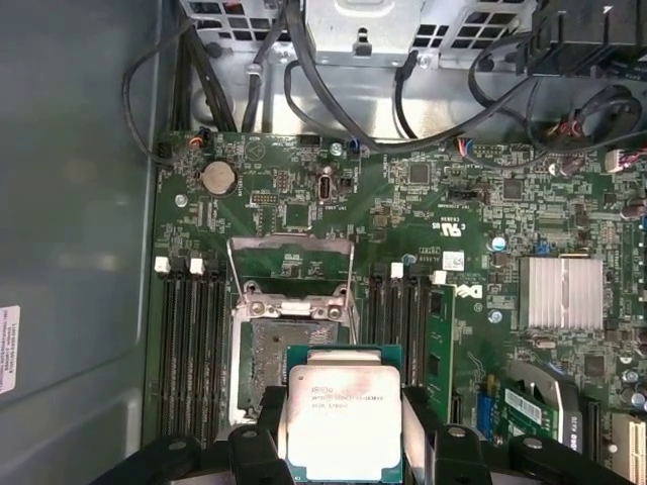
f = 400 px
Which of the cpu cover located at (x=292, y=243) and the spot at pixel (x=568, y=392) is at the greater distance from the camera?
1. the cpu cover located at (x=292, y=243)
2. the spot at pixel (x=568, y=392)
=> 1
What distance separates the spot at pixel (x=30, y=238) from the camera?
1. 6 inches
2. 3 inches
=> 1
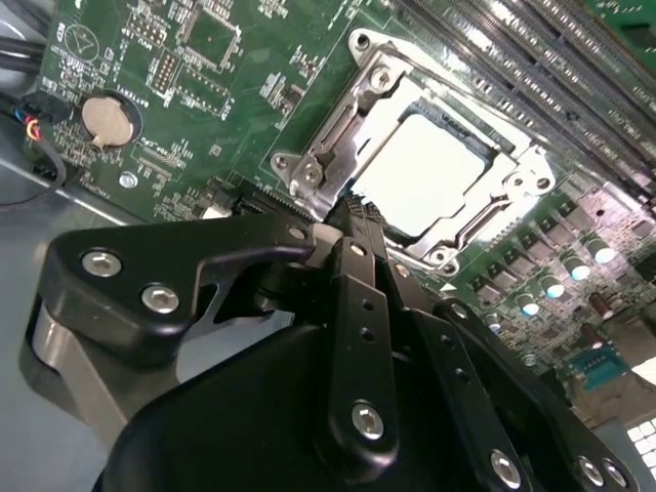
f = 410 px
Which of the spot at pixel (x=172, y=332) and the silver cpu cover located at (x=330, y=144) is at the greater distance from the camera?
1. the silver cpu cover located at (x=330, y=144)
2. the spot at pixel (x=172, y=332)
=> 1
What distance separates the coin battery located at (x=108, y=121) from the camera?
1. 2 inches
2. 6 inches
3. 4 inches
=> 2
